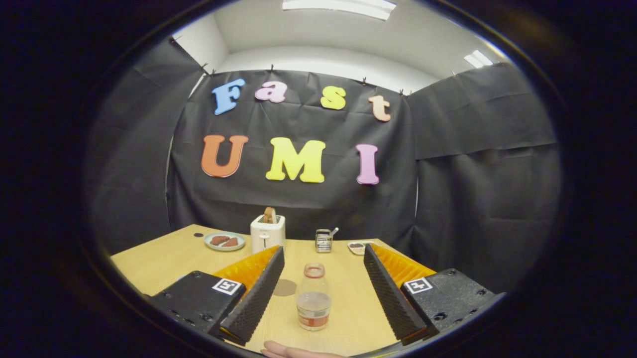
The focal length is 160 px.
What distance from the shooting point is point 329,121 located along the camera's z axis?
101.9 cm

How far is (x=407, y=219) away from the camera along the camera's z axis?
107.8cm

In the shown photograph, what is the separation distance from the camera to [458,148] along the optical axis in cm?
76.1

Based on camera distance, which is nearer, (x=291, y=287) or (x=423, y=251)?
(x=291, y=287)

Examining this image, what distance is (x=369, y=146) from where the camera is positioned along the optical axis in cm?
104.7

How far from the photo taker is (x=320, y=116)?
3.303ft

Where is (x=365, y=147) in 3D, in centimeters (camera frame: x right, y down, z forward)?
(27.8, -28.9, 104.2)

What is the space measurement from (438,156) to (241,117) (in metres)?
1.38

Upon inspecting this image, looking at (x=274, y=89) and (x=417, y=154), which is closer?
(x=274, y=89)

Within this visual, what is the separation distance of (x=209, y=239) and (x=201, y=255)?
0.496 feet

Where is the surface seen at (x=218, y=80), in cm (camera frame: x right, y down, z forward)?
(-88.1, -100.8, 85.4)

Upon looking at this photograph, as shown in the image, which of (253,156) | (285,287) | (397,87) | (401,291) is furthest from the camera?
(397,87)

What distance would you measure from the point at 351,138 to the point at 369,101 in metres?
0.45

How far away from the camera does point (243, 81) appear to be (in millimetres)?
904

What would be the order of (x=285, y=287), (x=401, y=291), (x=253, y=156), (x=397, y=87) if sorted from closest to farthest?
(x=401, y=291), (x=285, y=287), (x=253, y=156), (x=397, y=87)

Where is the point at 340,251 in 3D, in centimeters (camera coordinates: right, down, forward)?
(7.2, 34.2, 67.0)

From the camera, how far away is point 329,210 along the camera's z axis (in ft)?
3.14

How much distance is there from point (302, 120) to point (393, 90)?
974 millimetres

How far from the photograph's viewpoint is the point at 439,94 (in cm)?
82.4

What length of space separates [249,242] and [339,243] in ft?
1.44

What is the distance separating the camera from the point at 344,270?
49.9cm

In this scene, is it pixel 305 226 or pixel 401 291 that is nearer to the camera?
pixel 401 291

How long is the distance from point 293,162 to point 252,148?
0.918 feet
